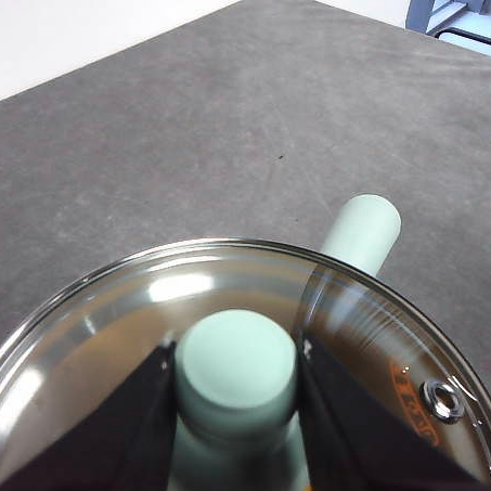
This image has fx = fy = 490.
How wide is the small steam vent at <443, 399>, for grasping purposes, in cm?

Approximately 1.0 cm

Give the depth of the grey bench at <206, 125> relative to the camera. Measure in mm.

Approximately 518 mm

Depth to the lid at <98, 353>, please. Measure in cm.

Approximately 16.8 cm

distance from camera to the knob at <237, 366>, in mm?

Approximately 110 mm

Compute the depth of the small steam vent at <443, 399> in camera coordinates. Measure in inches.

Approximately 6.1 in

